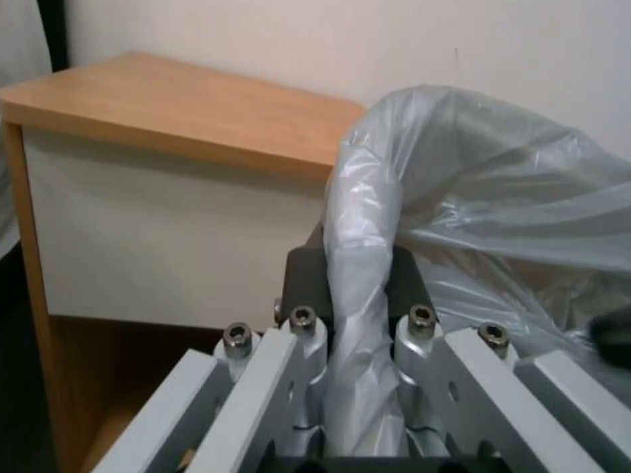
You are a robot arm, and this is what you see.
I'm trying to figure out if the spot at (226,289) or the bag at (361,216) is closer to the camera. Which? Answer: bag at (361,216)
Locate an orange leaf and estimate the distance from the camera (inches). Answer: No orange leaf in this image
